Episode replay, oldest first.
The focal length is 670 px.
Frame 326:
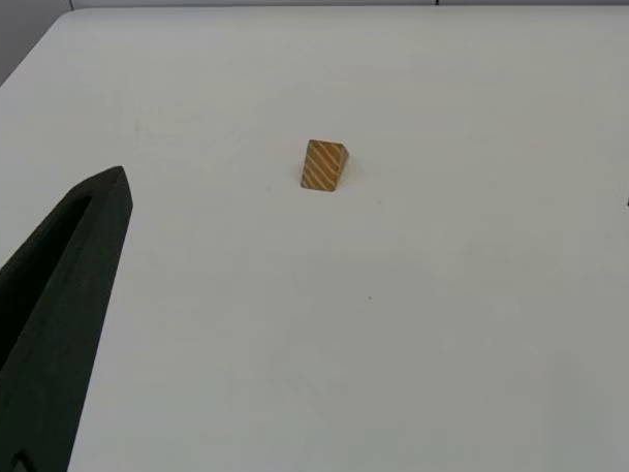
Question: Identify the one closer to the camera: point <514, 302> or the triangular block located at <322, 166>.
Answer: Point <514, 302>.

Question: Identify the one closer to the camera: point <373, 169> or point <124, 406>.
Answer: Point <124, 406>.

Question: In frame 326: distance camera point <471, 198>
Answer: 453mm.

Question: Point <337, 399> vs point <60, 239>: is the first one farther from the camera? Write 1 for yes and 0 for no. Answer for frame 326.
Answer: 1

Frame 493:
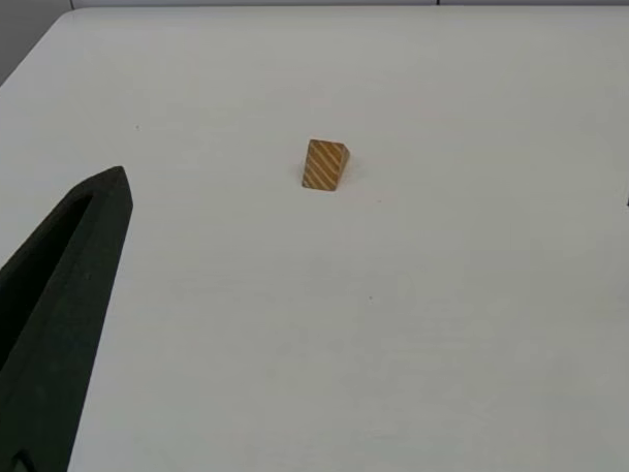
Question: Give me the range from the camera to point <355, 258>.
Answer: 411mm.

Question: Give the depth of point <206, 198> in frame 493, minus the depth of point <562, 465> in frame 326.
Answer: 157mm.

